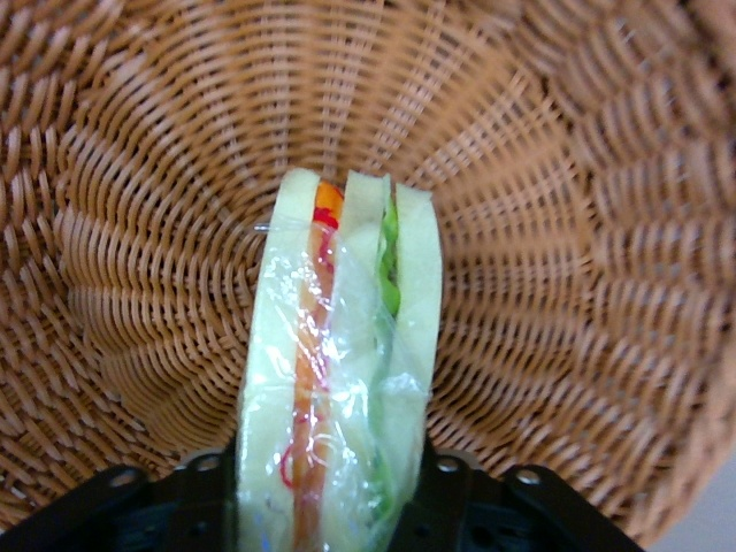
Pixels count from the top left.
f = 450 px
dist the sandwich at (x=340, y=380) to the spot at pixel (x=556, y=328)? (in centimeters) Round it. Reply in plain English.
The direct distance between the sandwich at (x=340, y=380) and the spot at pixel (x=556, y=328) works out to 10cm.
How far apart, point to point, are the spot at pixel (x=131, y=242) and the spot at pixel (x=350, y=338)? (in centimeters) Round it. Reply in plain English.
A string stretched from the spot at pixel (x=131, y=242) to the spot at pixel (x=350, y=338) would measure 12cm.
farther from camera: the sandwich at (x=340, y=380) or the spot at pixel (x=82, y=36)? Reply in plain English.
Of the pair the sandwich at (x=340, y=380) and the spot at pixel (x=82, y=36), the one farther out is the spot at pixel (x=82, y=36).
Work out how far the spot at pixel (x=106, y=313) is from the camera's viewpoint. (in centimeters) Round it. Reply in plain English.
Looking through the camera, the spot at pixel (x=106, y=313) is about 19cm away.
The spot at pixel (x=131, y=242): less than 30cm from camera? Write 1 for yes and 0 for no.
1
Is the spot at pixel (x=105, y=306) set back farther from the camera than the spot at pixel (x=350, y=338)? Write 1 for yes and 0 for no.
1
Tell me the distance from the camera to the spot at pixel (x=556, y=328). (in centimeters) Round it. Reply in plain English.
Judging by eye, the spot at pixel (x=556, y=328) is 18cm from the camera.
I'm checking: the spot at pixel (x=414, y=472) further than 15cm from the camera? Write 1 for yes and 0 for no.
0
